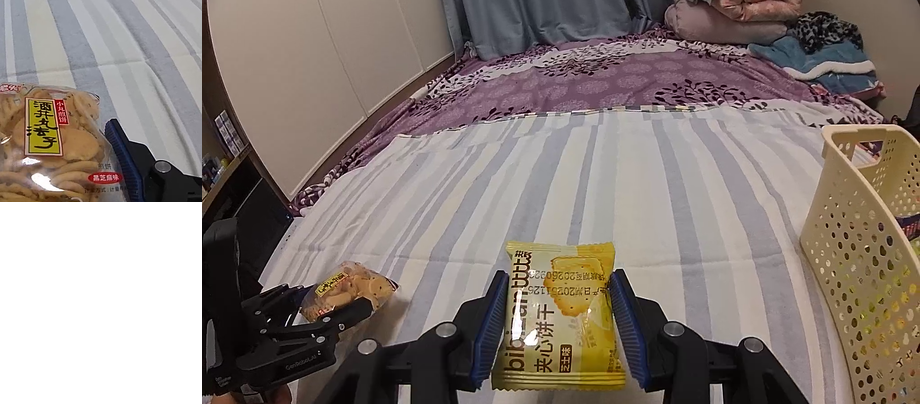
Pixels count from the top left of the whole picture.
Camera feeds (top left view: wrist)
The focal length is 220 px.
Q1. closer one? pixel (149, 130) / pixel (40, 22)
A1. pixel (149, 130)

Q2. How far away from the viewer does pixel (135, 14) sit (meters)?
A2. 0.278m

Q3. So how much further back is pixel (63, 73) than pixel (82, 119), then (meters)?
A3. 0.090m

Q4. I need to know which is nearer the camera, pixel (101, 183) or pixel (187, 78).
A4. pixel (101, 183)

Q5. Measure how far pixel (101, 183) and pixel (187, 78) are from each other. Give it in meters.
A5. 0.179m

